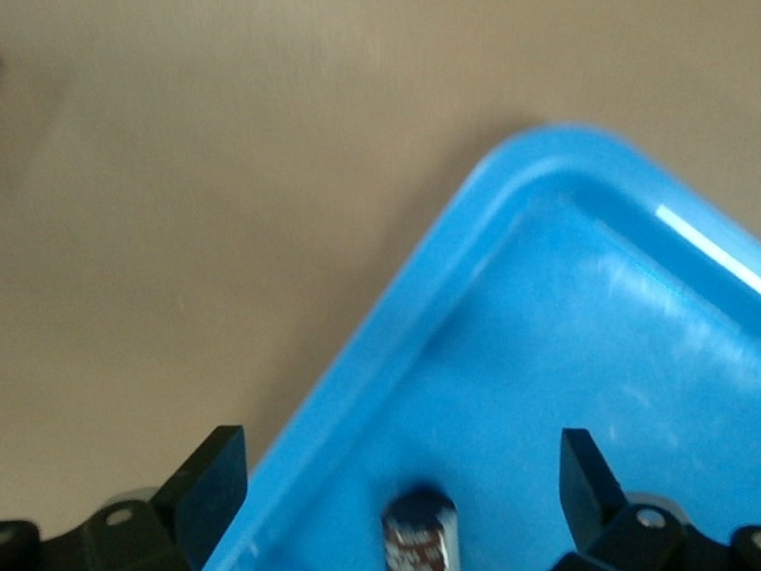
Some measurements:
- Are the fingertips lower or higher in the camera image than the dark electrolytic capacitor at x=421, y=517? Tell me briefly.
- In the camera image, the fingertips appear higher than the dark electrolytic capacitor at x=421, y=517.
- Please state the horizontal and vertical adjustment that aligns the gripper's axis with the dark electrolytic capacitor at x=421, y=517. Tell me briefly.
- You'd move 0.5 centimeters to the right and 3.9 centimeters down.
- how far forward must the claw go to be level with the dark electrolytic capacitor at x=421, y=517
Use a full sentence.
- The fingertips would draw level with the dark electrolytic capacitor at x=421, y=517 after a forward move of 3.2 centimeters.
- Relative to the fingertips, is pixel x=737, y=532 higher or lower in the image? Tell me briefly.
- In the image, pixel x=737, y=532 appears lower than the fingertips.
